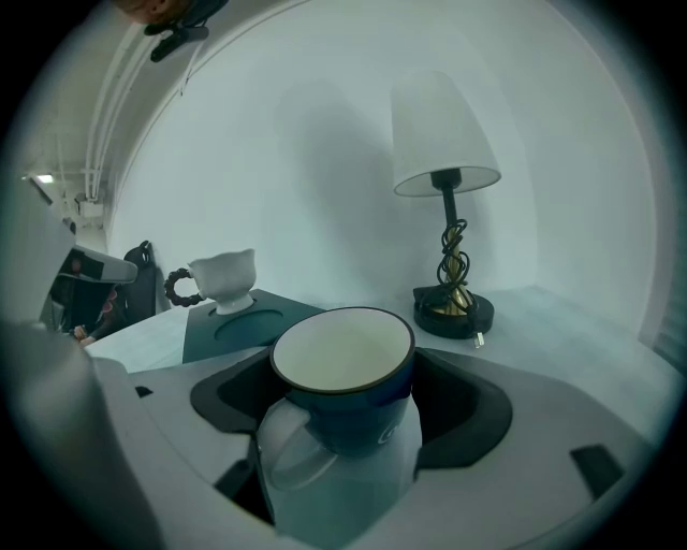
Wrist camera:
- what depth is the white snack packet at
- no white snack packet visible
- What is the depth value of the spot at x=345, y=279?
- 36.3 centimetres
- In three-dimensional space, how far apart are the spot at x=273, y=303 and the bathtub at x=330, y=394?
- no bathtub in view
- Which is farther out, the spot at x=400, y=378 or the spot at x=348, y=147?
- the spot at x=348, y=147
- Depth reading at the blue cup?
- 6.8 centimetres
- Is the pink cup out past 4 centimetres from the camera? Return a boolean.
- no pink cup visible
